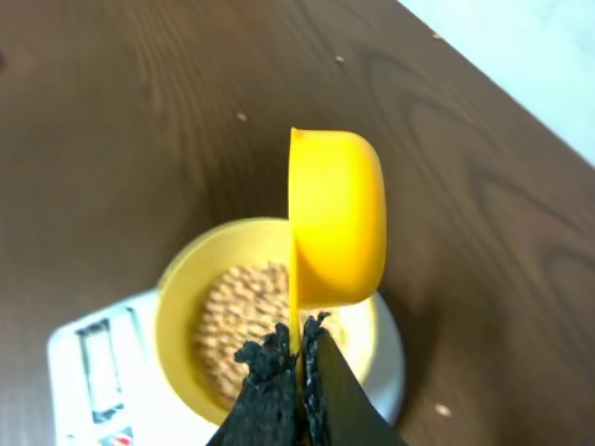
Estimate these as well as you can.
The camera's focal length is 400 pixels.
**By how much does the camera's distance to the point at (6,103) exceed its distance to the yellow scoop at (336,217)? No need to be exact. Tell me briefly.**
Roughly 324 mm farther from the camera.

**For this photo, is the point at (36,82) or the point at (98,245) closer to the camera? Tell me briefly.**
Should be the point at (98,245).

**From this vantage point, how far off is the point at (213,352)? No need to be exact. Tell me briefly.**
235 mm from the camera.

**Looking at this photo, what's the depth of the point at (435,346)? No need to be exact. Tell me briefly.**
288 mm from the camera.

